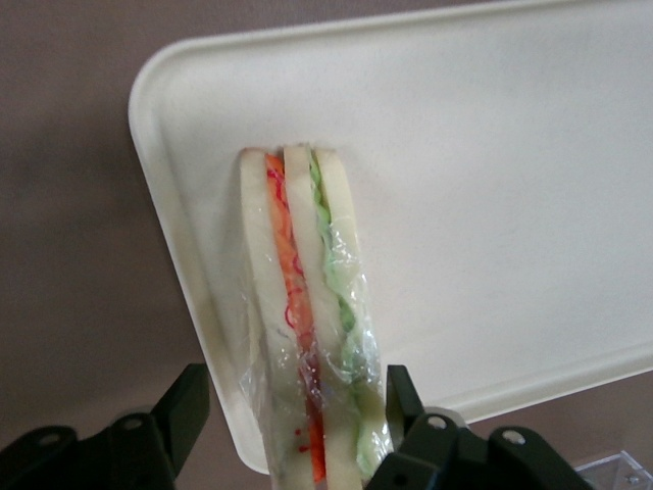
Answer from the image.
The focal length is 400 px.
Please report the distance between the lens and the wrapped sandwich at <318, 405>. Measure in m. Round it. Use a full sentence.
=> Looking through the camera, the wrapped sandwich at <318, 405> is about 0.16 m away.
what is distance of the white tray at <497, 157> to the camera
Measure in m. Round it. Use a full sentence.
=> The distance from the camera to the white tray at <497, 157> is 0.22 m.
